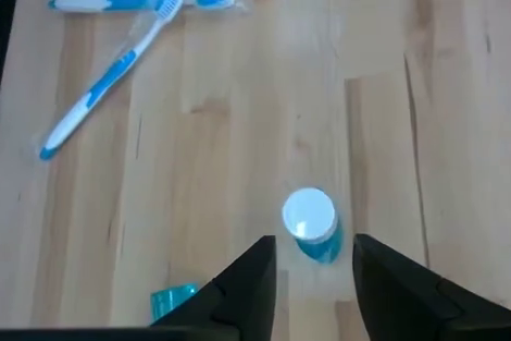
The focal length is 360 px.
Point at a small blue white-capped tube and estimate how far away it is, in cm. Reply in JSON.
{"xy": [309, 212], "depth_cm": 15.3}
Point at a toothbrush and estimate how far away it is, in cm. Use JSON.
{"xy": [121, 63], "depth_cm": 29.2}
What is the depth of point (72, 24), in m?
0.33
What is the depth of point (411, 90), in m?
0.25
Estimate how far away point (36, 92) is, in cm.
31.8
